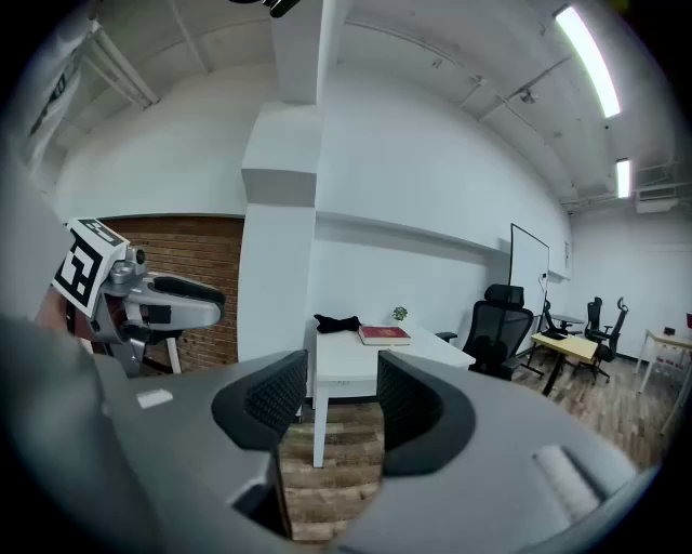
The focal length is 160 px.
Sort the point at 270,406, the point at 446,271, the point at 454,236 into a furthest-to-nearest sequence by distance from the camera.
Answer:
the point at 446,271, the point at 454,236, the point at 270,406

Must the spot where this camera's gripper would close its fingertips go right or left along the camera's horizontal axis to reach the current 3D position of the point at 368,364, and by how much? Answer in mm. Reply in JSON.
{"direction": "right", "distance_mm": 106}

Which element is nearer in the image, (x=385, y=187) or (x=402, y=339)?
(x=402, y=339)

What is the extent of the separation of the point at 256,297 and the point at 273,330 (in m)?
0.214

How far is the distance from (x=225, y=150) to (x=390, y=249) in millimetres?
1386

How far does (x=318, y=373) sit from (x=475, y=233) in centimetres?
143.5

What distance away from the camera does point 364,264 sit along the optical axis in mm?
1125

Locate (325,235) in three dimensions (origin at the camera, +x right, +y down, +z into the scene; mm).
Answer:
(-124, -259, 1080)

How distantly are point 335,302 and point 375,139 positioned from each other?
3.848ft

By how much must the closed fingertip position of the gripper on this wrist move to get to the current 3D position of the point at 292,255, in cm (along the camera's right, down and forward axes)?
(-27.8, -15.2, 76.6)

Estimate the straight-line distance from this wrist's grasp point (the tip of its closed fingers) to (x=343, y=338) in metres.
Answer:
0.816

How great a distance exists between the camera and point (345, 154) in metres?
0.906

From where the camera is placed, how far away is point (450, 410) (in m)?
0.038

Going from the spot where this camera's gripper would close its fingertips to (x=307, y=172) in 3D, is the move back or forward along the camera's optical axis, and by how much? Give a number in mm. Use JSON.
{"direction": "forward", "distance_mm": 609}

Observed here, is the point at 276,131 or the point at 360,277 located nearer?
the point at 276,131

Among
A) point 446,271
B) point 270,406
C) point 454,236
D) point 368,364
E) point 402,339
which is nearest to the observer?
point 270,406

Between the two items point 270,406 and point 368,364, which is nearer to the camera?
point 270,406

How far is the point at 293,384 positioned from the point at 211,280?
4.195ft

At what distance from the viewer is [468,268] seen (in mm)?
1252

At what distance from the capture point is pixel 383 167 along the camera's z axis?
0.948m

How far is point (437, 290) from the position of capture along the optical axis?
1.216 meters

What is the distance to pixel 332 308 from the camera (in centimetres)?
110.6

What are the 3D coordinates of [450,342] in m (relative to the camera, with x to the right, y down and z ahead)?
(0.957, 0.620, 1.263)

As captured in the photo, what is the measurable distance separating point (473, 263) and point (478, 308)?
1.351 feet

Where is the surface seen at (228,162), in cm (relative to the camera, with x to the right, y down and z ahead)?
(-78.0, -74.9, 84.0)

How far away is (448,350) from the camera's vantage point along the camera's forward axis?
29.79 inches

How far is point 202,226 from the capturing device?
94.0 centimetres
